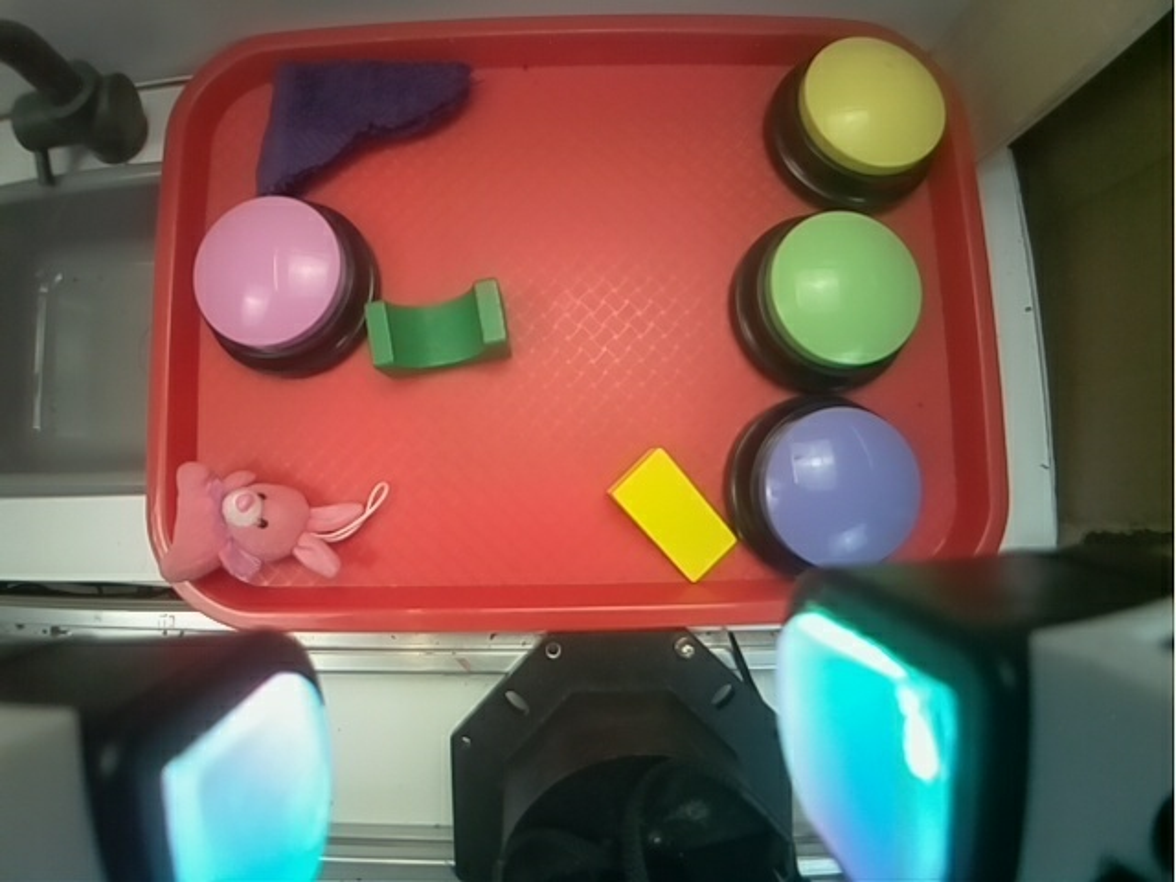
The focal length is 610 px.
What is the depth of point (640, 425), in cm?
29.4
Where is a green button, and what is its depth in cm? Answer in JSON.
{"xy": [840, 293], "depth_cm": 26.2}
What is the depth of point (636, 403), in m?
0.295
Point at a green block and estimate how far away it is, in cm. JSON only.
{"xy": [436, 329], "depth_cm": 27.9}
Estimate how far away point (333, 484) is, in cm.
29.1
